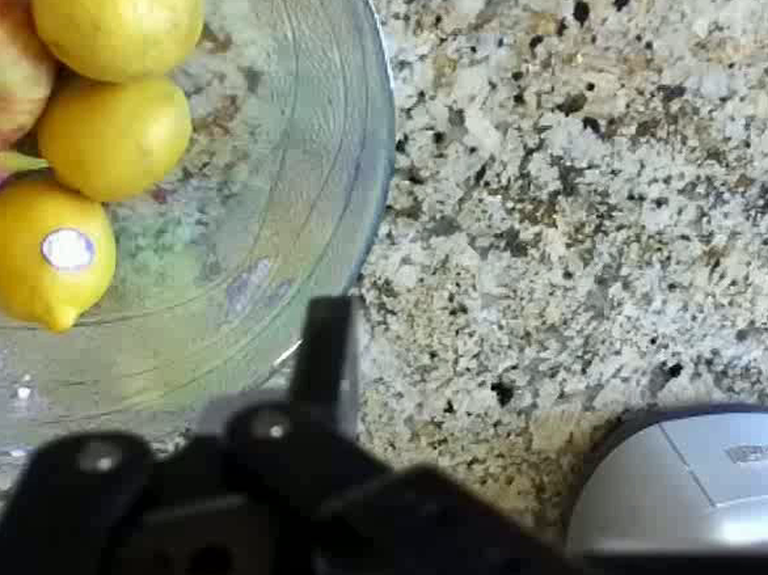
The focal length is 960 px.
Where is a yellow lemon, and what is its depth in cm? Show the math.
Location: (43, 249)
Endpoints: (8, 315), (76, 192)
Apparent size = √((76 − 8)² + (315 − 192)²) = 141 px
True size ≈ 5.9 cm
Depth = focal length × true size / apparent size = 960 × 5.9 / 141 = 40.2 cm
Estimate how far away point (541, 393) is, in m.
0.59
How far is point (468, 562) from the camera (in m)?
0.09
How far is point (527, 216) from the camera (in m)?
0.53
